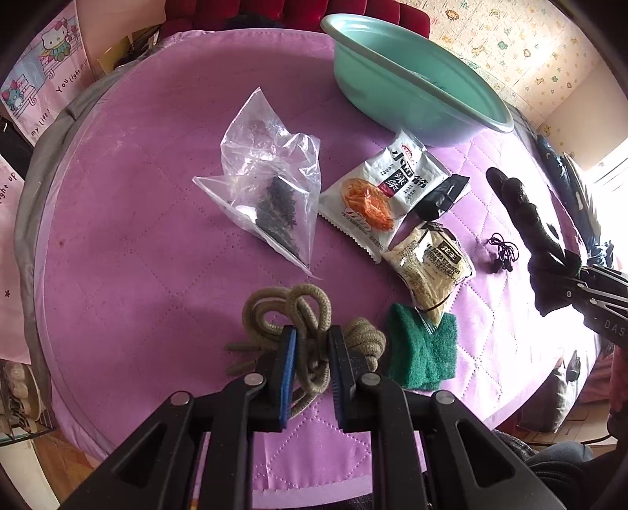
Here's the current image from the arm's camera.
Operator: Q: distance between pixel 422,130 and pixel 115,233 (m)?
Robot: Straight line: 0.310 m.
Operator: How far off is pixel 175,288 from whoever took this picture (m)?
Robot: Maybe 0.150 m.
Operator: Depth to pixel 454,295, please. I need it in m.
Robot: 0.198 m from the camera.
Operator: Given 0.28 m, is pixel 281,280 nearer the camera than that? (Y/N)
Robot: Y
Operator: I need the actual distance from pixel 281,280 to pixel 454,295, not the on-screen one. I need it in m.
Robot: Somewhere around 0.160 m.
